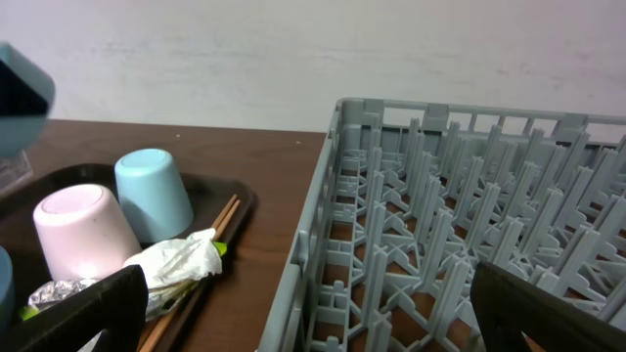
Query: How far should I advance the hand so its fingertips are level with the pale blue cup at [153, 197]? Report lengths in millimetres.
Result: 209 millimetres
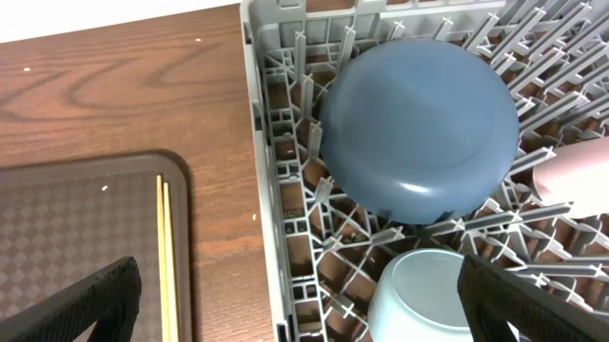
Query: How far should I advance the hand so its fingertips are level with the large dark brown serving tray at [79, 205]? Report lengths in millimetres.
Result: 228 millimetres
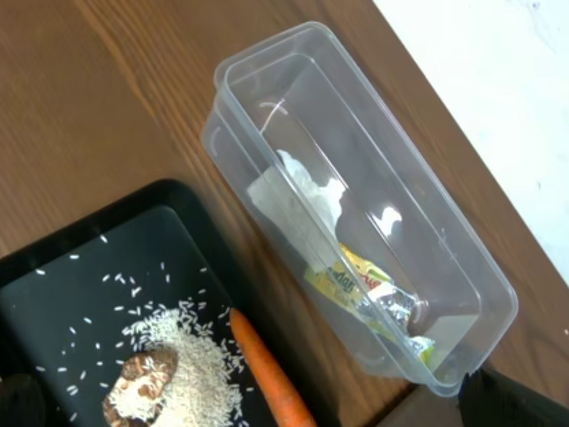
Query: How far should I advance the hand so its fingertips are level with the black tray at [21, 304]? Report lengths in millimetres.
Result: 211 millimetres
